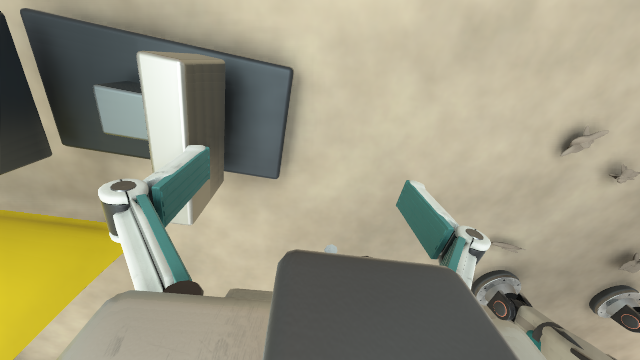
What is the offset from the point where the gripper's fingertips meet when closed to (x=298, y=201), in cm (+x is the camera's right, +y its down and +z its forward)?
(-3.0, 3.8, 21.9)

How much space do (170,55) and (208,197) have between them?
0.134 meters

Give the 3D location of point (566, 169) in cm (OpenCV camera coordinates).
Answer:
(41.4, -1.8, 38.4)

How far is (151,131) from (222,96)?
8.5cm

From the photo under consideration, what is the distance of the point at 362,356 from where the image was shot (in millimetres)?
24

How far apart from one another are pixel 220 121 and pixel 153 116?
0.257 ft

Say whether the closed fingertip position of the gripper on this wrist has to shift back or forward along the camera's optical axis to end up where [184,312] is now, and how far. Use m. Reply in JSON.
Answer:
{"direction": "back", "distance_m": 0.128}

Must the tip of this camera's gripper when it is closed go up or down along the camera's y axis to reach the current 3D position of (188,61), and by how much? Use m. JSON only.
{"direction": "up", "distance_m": 0.081}

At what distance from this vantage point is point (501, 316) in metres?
0.452

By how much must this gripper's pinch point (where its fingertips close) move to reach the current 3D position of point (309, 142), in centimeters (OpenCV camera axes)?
(-0.9, -5.5, 17.1)

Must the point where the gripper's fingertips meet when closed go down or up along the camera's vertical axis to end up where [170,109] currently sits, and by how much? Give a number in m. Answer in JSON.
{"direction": "up", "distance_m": 0.049}

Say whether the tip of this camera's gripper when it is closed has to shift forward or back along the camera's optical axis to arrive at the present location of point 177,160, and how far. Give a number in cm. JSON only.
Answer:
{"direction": "back", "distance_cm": 4.2}

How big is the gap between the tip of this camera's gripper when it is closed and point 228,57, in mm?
185

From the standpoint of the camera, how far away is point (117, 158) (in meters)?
0.343

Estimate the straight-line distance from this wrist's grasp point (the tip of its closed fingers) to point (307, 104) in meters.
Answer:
0.179

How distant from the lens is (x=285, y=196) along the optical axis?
1.266 feet

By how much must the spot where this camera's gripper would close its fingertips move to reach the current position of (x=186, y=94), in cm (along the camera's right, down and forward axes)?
(-8.7, -5.9, -1.2)

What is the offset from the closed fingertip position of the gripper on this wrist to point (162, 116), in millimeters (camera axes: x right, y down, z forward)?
(-106, -44, -9)

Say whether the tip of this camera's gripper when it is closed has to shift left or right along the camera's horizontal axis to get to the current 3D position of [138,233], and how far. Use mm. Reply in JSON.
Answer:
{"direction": "left", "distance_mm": 62}

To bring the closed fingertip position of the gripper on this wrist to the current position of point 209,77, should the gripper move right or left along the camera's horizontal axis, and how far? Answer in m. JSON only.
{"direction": "left", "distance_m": 0.087}
